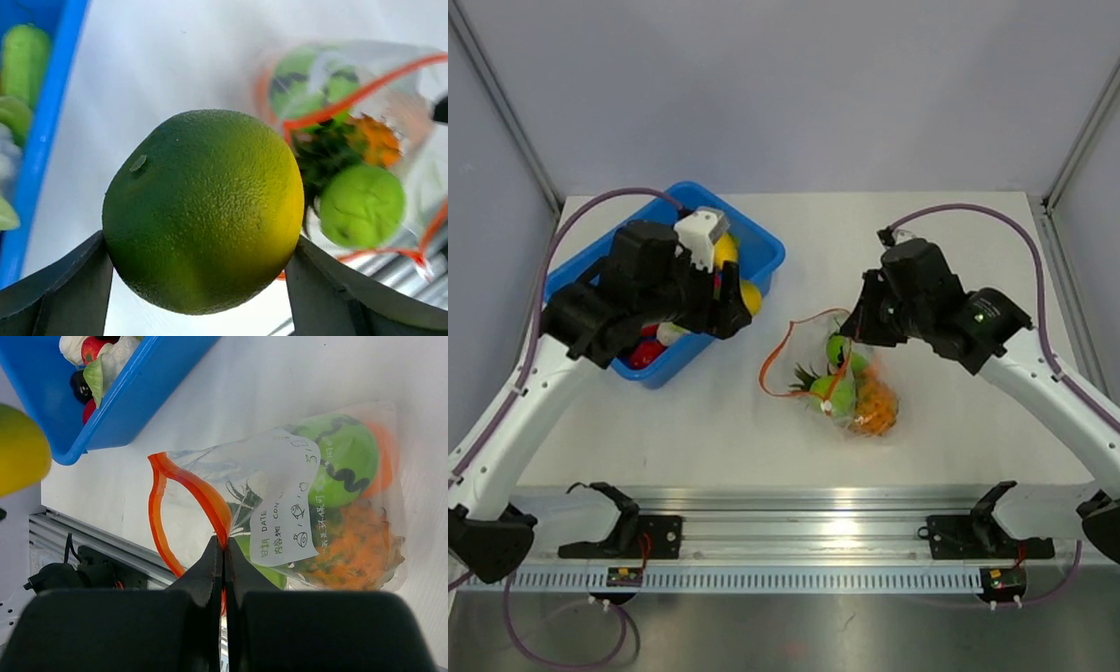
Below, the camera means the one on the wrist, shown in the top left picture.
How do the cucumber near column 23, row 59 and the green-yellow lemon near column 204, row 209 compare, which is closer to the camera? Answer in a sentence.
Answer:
Of the cucumber near column 23, row 59 and the green-yellow lemon near column 204, row 209, the camera is closer to the green-yellow lemon.
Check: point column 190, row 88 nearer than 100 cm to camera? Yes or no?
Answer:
Yes
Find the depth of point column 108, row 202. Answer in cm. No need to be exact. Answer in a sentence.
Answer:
The distance from the camera to point column 108, row 202 is 13 cm.
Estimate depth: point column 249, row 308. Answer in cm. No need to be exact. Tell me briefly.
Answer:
The depth of point column 249, row 308 is 44 cm.
